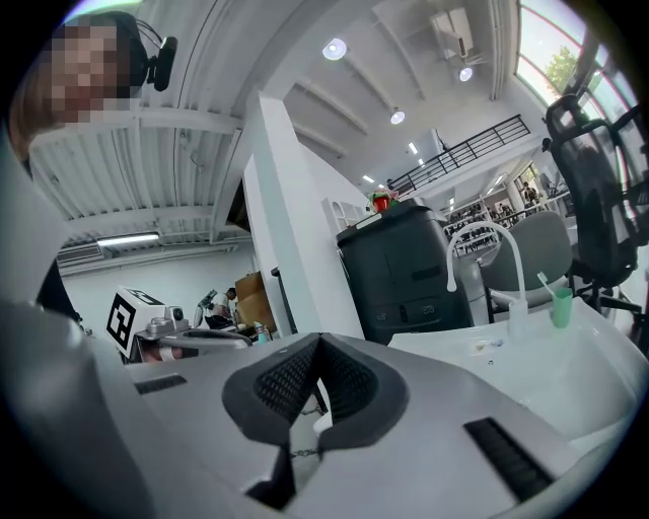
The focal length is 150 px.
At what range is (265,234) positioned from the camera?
166.9cm

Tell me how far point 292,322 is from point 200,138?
2.303m

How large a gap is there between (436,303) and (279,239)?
78.9 cm

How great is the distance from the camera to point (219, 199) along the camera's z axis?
2099 mm

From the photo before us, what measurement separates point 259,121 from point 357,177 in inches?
231.61

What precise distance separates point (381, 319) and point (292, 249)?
572 millimetres

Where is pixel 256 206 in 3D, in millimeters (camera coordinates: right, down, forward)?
(-804, -617, 1707)

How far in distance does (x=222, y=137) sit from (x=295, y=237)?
1.884m

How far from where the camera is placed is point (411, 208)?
0.581 m

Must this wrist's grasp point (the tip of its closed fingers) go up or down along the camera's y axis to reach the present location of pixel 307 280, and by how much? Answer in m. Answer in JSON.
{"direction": "down", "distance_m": 0.043}

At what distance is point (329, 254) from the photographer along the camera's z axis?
757mm

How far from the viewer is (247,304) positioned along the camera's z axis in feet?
5.151

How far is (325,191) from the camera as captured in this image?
8.543 ft

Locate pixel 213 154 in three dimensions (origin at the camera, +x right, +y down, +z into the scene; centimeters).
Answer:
(-143.9, -135.6, 152.7)

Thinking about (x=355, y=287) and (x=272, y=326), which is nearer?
(x=355, y=287)

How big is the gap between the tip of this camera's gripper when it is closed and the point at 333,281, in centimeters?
62.0

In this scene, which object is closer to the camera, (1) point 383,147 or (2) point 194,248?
(2) point 194,248

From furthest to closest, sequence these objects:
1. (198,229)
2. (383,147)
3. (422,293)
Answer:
1. (383,147)
2. (198,229)
3. (422,293)

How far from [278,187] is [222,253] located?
13.158 ft

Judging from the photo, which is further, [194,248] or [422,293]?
[194,248]

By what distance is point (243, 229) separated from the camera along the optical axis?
3212 mm

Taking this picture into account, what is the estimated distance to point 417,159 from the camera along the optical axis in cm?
484.0

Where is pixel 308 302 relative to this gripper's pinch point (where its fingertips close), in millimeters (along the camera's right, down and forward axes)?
(-52, 142, 529)

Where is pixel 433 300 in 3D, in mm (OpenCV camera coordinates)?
(482, 189, 565)

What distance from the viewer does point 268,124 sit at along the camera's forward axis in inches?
30.48

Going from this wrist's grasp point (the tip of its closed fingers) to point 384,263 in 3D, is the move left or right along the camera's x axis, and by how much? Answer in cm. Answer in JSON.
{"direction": "right", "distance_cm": 30.5}

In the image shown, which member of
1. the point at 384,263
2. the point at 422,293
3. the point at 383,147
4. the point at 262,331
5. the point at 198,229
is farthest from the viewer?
the point at 383,147
